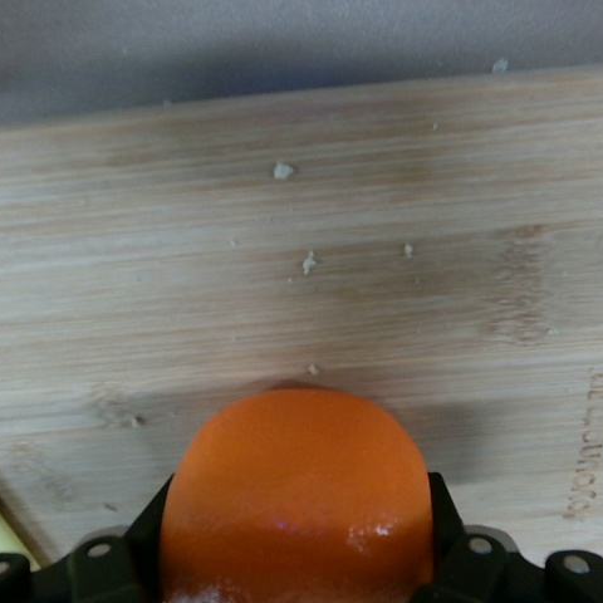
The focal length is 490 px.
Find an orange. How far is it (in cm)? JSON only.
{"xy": [298, 501], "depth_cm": 10.9}
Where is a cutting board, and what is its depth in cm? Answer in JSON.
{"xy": [515, 235], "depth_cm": 12.5}
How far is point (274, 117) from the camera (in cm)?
11.1
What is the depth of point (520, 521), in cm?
18.0
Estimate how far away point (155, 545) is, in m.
0.120
